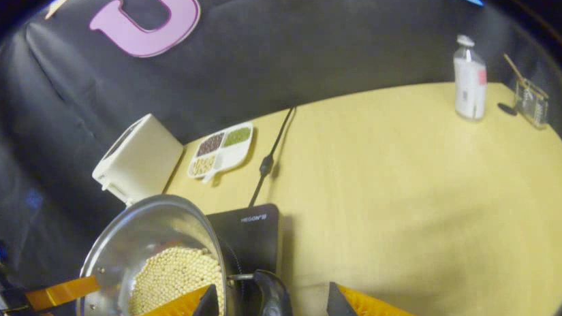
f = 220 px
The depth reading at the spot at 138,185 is 42cm.
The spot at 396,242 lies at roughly 20cm from the camera.
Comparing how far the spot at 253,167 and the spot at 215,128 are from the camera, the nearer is the spot at 253,167.
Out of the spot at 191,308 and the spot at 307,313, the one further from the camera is the spot at 307,313.
